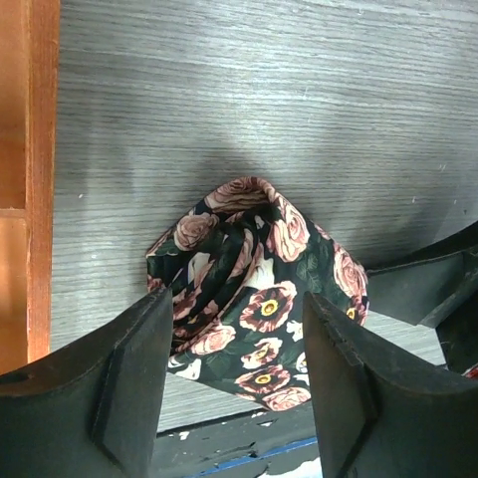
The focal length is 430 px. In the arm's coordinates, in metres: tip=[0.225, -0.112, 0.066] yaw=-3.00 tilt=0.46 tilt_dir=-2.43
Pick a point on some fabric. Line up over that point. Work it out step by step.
Fabric: at (244, 254)
Spot straight below the gripper: (194, 223)
Gap right in the image ≈ 0.009 m
Gap up in the image ≈ 0.003 m
Image right, in the arm's axes = (cos(yaw), sin(yaw)) = (cos(-3.00), sin(-3.00)) = (-0.990, -0.141)
Image up, in the arm's axes = (-sin(yaw), cos(yaw)) = (0.141, -0.990)
Move = gap right · image right + gap up · image up = 0.009 · (-0.990, -0.141) + 0.003 · (0.141, -0.990) = (-0.008, -0.004) m
New position = tip + move = (0.225, -0.112) + (-0.008, -0.004) = (0.217, -0.116) m
Distance to move = √((-0.008)² + (-0.004)²) = 0.009 m
Lined up before the move (within 0.02 m)? 0.009 < 0.02, so yes
